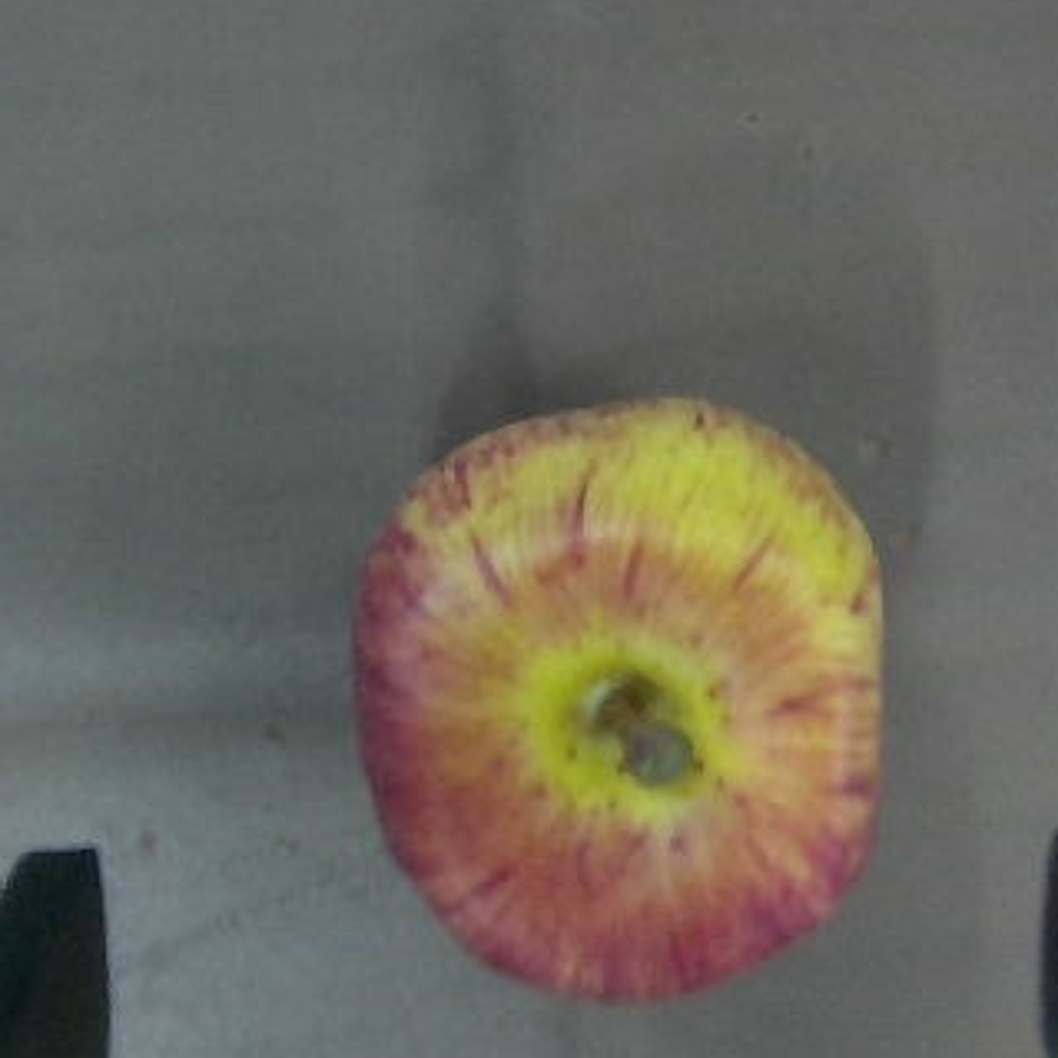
Give your best guess for how wide the apple is. Answer: 5.7 centimetres
